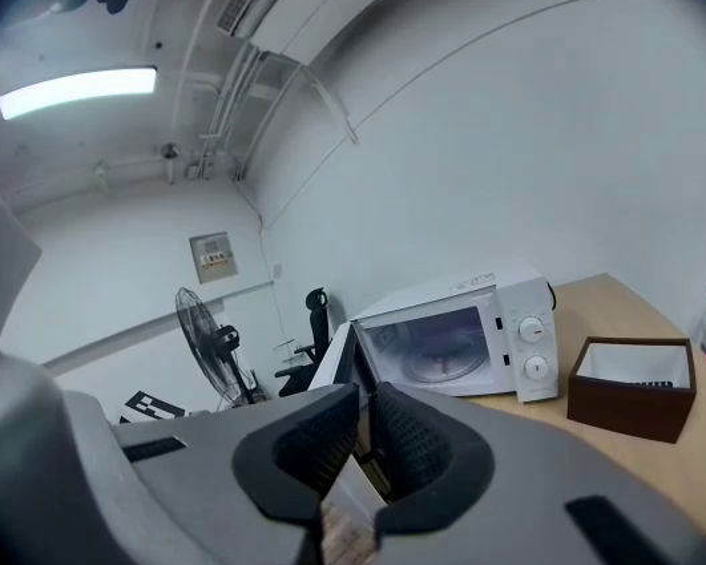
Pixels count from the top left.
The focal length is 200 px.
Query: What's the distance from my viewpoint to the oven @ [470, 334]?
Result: 23.2 in
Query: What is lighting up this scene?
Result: A bright white ceiling light
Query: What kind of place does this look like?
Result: It looks like a plain indoor room with white walls and exposed pipes along the ceiling.
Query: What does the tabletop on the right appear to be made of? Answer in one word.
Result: Wood
